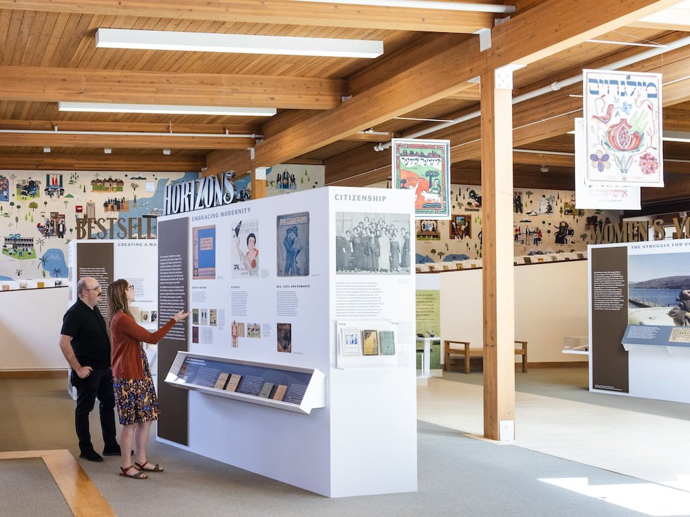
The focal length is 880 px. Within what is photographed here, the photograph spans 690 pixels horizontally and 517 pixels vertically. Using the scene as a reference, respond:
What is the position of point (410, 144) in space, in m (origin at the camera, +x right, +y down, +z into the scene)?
(0.79, -1.39, 10.69)

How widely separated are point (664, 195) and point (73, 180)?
12.0 m

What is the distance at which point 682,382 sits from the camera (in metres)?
11.7

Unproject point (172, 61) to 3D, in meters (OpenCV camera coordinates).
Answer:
(-2.09, -2.39, 10.66)

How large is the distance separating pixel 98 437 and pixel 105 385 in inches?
46.2

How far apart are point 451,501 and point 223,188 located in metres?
4.40

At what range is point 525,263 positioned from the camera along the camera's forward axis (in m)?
17.2

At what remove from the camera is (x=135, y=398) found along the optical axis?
6789mm

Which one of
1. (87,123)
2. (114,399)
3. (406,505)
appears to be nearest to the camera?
(406,505)

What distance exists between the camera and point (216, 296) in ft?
24.9

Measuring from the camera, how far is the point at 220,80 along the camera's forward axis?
36.8 ft

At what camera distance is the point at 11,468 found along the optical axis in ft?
23.6

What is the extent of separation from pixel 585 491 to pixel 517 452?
1.51m

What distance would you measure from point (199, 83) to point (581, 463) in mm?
6719

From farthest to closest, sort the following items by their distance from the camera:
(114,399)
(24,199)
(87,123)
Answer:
(24,199), (87,123), (114,399)

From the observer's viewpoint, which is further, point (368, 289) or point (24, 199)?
point (24, 199)

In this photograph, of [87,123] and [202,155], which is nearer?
[87,123]

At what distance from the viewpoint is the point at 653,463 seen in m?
7.37

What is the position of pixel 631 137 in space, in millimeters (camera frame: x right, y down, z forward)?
(2466, -1040, 7570)

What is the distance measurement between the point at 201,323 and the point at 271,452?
1577mm

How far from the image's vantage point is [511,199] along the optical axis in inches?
329

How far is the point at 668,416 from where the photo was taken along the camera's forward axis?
10.3 metres

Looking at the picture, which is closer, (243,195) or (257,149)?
(257,149)
